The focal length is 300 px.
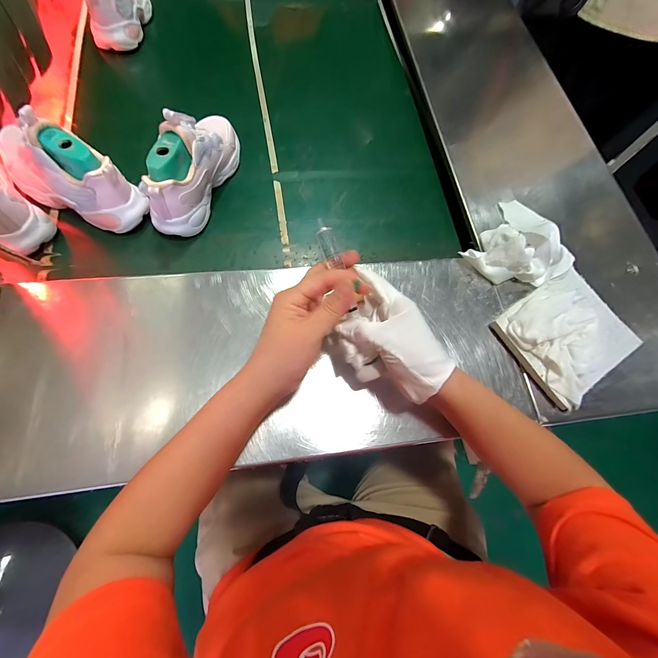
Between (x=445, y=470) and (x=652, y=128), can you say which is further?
(x=652, y=128)

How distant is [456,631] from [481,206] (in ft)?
1.664

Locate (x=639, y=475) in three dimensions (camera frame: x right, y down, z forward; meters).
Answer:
(1.171, 0.551, 1.146)

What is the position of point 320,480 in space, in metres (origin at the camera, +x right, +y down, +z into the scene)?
(-0.022, 0.382, 0.767)

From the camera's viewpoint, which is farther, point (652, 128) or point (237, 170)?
point (652, 128)

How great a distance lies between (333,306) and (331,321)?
1.3 cm

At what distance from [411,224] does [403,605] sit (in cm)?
45.9

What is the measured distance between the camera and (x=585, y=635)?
184 millimetres

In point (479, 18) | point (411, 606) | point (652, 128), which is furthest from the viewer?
point (652, 128)

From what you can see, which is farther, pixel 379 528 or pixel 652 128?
pixel 652 128

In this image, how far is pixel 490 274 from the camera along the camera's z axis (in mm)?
415

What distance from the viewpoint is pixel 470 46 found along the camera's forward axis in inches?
32.73

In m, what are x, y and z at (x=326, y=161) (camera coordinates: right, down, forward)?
(-0.005, -0.283, 0.515)

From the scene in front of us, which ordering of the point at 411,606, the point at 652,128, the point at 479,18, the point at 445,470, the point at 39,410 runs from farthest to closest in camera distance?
the point at 652,128 > the point at 479,18 > the point at 445,470 > the point at 39,410 > the point at 411,606

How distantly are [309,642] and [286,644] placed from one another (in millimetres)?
15

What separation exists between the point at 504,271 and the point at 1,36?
0.712 metres

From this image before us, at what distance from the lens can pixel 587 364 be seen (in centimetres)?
37.2

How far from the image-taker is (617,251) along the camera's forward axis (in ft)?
1.516

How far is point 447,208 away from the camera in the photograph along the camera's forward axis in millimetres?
521

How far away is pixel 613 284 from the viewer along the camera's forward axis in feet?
1.469

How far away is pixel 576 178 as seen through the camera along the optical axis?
0.504m

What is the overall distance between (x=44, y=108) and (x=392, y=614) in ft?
2.611

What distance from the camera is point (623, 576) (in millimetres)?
208
